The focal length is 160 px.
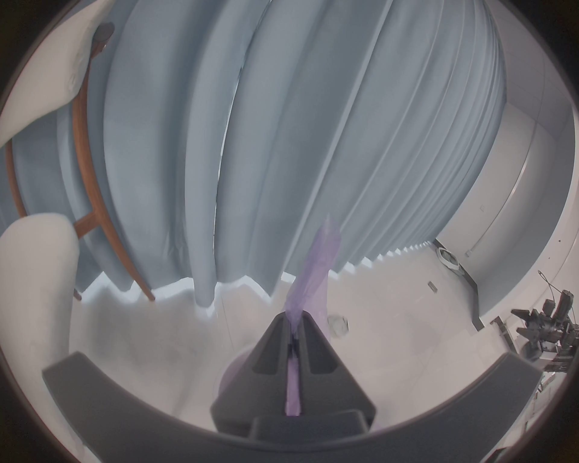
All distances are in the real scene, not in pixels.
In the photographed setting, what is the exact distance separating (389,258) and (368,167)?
3.328 feet

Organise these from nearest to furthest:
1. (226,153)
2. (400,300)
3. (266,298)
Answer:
1. (226,153)
2. (266,298)
3. (400,300)

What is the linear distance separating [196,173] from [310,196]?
0.230m

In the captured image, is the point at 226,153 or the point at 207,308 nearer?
the point at 226,153

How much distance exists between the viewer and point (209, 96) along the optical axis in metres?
0.142

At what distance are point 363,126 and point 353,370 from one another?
0.827 meters

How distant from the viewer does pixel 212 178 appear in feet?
0.797

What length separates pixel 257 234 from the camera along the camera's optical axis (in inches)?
18.56

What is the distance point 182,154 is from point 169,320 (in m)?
0.517

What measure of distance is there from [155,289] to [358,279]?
97.7 cm

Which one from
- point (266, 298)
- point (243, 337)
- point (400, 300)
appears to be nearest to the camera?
point (243, 337)

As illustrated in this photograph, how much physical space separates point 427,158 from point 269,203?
68.6 cm

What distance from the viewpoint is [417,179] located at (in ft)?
1.802

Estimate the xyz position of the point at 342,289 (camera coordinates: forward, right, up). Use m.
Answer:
(0.763, 0.272, -0.300)

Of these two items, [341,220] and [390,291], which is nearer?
[341,220]

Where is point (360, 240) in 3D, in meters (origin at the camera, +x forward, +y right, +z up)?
(0.663, 0.317, -0.040)

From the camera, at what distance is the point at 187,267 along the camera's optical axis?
1.600ft

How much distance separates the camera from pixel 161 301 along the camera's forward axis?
43.3 cm

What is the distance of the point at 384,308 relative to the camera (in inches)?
28.75

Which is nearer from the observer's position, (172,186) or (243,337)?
(172,186)

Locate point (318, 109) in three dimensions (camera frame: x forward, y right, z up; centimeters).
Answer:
(26.5, 5.8, 24.8)

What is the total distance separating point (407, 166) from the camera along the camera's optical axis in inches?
18.07

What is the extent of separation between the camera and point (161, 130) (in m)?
0.190
